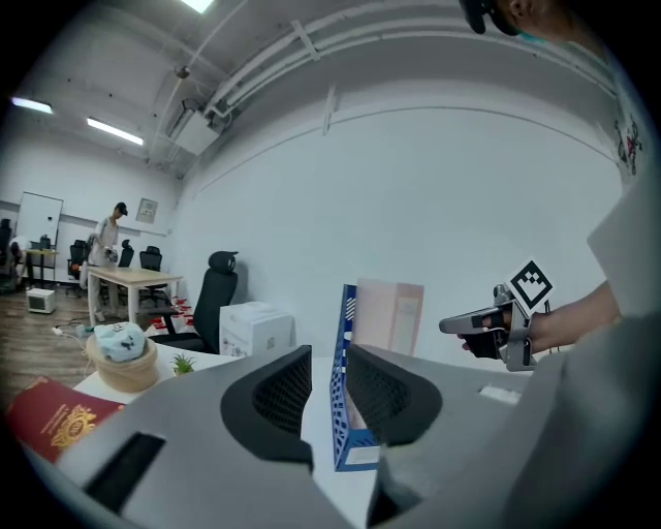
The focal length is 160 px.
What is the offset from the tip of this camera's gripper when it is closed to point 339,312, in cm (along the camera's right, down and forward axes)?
(4.2, 18.6, 66.0)

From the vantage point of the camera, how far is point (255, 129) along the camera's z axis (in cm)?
159.5

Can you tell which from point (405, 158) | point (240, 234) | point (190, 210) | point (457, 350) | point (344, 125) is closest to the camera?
point (457, 350)

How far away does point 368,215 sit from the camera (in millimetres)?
760

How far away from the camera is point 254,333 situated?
2.063 feet

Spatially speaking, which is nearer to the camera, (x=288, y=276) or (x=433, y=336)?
(x=433, y=336)

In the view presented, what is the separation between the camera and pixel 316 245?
883 mm

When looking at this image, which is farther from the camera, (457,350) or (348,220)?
(348,220)

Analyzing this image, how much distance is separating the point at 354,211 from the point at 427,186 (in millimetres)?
383

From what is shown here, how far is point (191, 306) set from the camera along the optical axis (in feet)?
5.589

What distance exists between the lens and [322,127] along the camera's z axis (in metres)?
0.972

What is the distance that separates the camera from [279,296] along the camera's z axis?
38.10 inches

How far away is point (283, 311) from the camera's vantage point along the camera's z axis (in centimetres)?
91.5

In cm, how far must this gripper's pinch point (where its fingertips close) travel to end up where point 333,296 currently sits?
69.5

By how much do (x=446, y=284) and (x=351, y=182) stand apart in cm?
71.0

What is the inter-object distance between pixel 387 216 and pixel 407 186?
18.8 centimetres

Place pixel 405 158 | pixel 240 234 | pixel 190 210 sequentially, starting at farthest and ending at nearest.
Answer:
pixel 190 210 → pixel 240 234 → pixel 405 158

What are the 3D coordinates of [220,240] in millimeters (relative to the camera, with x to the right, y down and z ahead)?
(-1150, -265, 1455)

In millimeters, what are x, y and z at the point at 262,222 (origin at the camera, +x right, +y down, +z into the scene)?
(-514, -330, 1138)

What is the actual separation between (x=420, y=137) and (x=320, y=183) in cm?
65.3

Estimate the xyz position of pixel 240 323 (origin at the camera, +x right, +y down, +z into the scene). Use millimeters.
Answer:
(-417, 275, 651)

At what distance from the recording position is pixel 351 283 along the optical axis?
759 millimetres

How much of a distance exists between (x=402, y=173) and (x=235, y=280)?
1175 mm

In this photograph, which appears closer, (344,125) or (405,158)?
(405,158)

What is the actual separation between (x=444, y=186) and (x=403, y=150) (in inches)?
12.25

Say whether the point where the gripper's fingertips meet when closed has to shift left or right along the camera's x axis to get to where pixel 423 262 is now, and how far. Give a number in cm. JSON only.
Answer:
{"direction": "right", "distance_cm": 39.8}

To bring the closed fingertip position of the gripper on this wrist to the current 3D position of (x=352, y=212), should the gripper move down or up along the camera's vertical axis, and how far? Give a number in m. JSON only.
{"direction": "up", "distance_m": 0.334}
